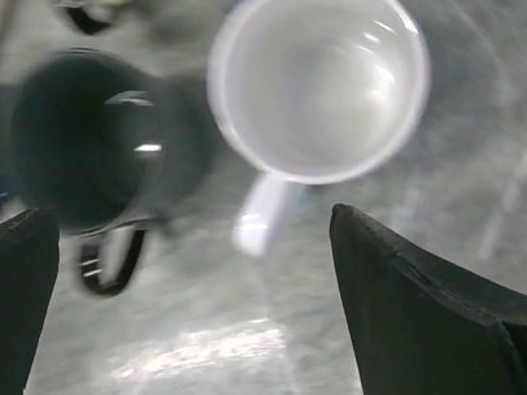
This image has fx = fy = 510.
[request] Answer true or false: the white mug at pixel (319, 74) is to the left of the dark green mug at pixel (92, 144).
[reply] false
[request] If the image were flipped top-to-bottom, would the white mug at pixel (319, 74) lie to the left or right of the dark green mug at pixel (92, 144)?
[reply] right
